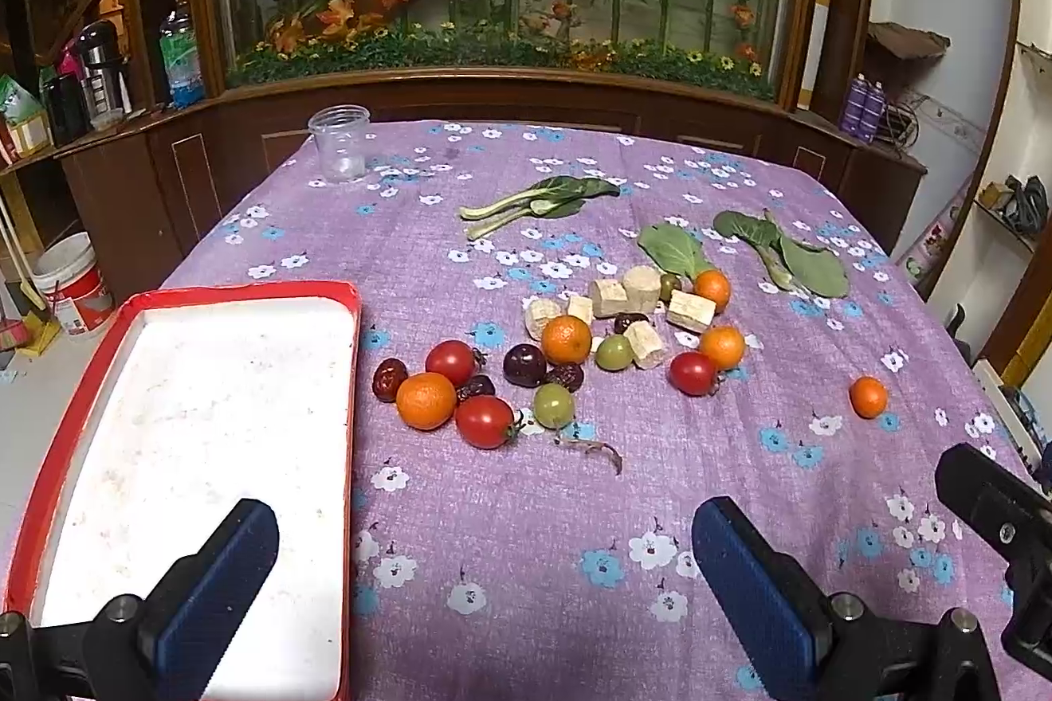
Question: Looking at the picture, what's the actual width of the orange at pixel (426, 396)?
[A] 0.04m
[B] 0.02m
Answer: A

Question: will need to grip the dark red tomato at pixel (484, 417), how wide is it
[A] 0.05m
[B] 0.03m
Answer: B

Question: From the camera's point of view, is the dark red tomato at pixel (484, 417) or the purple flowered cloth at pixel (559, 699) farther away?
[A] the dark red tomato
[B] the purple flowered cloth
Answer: A

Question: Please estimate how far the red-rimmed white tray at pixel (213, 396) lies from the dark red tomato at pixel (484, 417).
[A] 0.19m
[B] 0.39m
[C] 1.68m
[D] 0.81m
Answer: A

